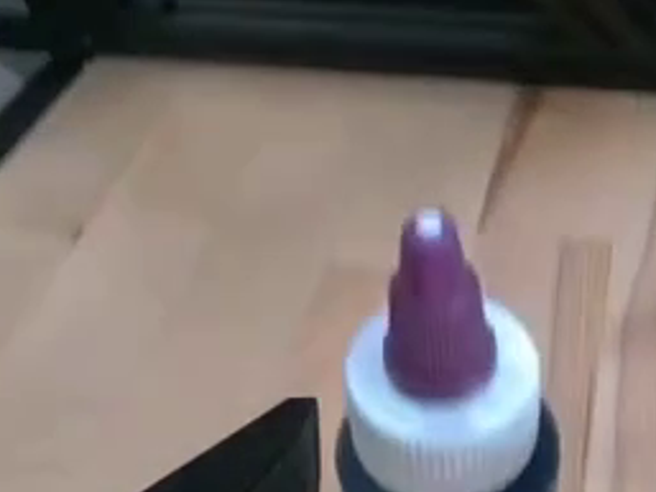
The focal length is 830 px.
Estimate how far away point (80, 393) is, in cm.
23.4
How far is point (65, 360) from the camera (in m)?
0.243
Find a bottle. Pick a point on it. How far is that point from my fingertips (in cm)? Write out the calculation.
Where the fingertips would meet: at (519, 429), depth ≈ 10.9 cm
Bottle: at (450, 439), depth ≈ 10.7 cm
Forward = object depth - fingertip depth = 10.7 - 10.9 = -0.2 cm
Right of the fingertips ≈ -0.9 cm
Down from the fingertips ≈ 0.1 cm
Distance = √(forward² + right² + down²) = √((-0.2)² + (-0.9)² + 0.1²) = 0.9 cm
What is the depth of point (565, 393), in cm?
22.4
